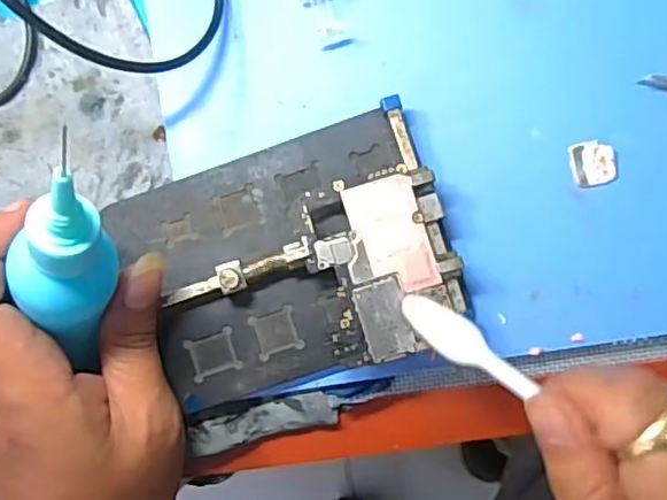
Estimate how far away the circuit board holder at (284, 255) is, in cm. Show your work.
Opposite edges: (158, 322), (443, 210)
Real span: about 11.8 cm
Span in pixels = sqrt((443 - 158)^2 + (322 - 210)^2) = 306 px
Focal length: about 680 px
Depth = focal length * real span / span in pixels = 680 * 11.8 / 306 = 26.2 cm
